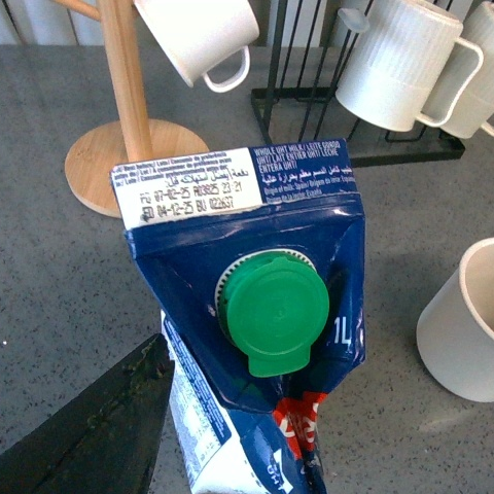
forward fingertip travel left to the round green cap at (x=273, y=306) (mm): 14
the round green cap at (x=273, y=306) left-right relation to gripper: left
